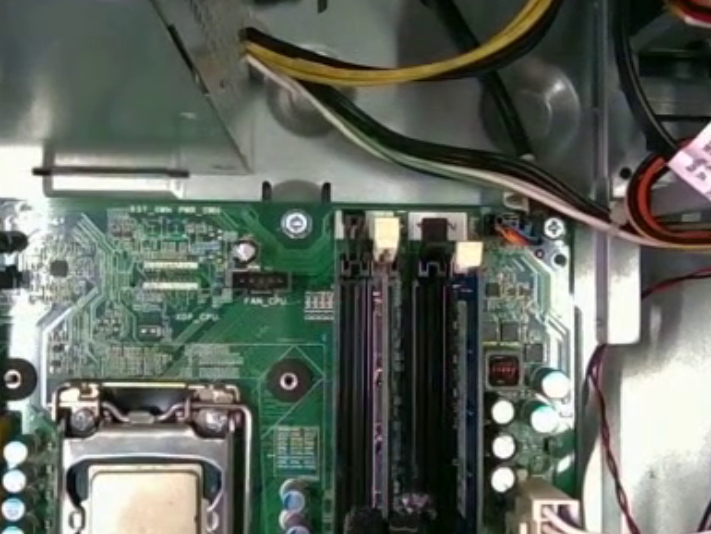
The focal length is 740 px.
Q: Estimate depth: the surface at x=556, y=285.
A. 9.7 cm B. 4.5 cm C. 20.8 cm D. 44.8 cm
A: C.
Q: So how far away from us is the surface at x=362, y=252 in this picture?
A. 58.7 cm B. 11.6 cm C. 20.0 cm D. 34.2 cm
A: C.
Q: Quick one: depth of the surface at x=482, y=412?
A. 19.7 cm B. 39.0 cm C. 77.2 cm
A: A.
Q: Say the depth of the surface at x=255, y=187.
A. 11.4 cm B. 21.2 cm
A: B.
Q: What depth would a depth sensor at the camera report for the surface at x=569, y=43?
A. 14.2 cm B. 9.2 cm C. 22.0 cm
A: C.
